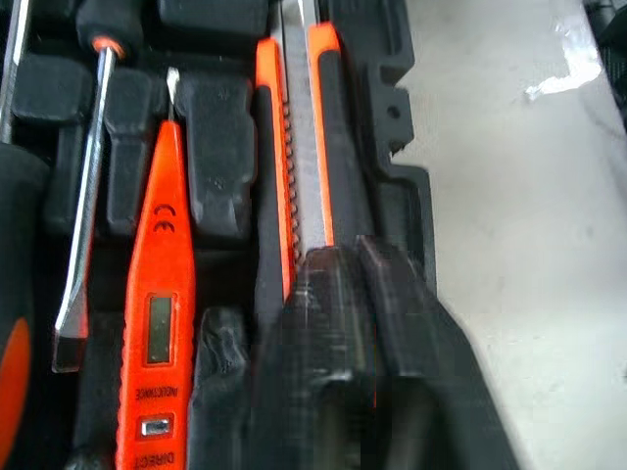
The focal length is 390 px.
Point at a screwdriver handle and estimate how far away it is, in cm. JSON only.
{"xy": [110, 23], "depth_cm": 10.3}
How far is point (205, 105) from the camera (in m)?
0.104
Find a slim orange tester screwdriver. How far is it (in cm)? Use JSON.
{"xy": [155, 391], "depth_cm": 8.5}
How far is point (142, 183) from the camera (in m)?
0.097
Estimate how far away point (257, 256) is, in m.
0.104
